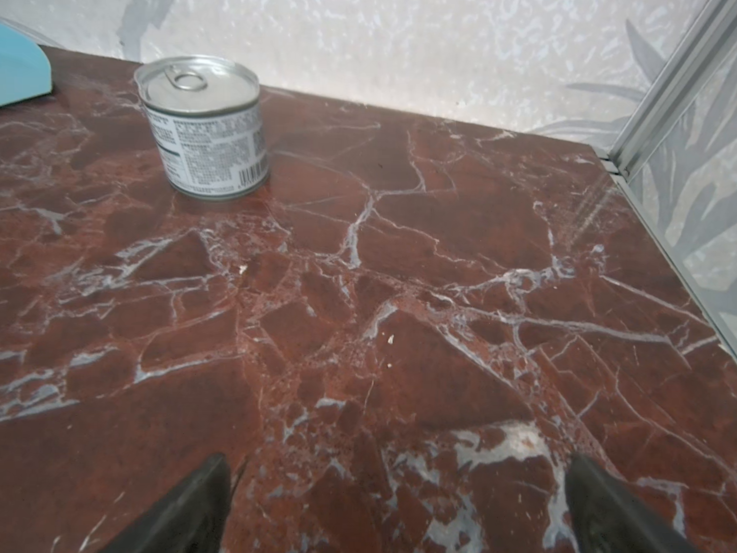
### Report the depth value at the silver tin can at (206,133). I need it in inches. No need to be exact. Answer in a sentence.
The distance from the camera to the silver tin can at (206,133) is 8 inches.

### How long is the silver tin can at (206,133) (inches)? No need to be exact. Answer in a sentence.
Taking its longest dimension, the silver tin can at (206,133) measures about 4 inches.

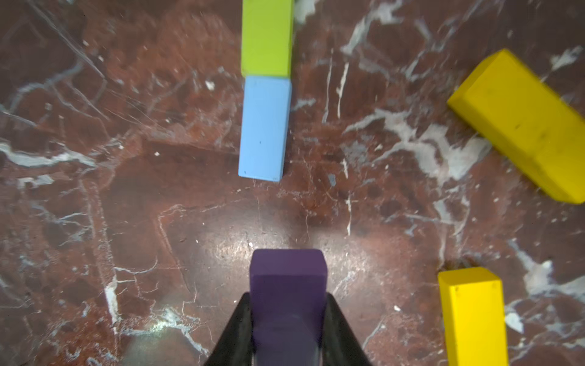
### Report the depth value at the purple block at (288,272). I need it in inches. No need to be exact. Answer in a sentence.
The distance from the camera to the purple block at (288,272) is 3 inches.

